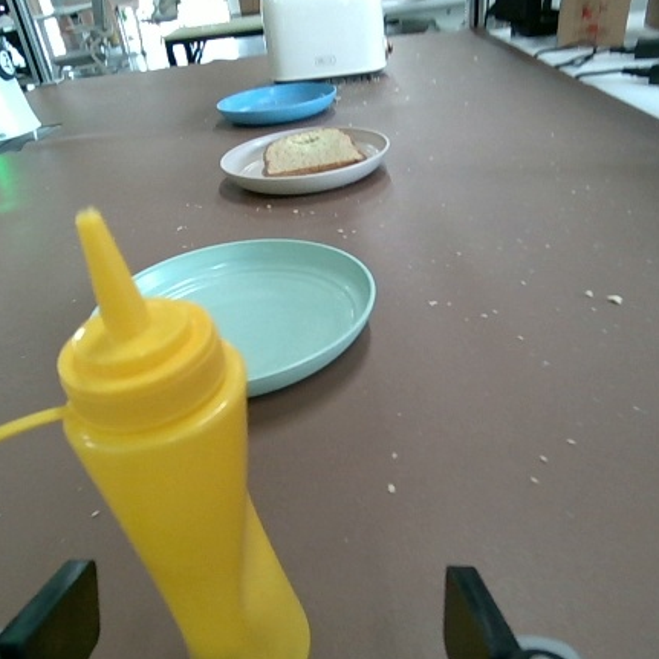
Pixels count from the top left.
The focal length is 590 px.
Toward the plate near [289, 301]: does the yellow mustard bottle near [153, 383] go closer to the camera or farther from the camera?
farther
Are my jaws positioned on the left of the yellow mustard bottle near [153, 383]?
no
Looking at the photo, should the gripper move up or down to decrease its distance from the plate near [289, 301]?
up
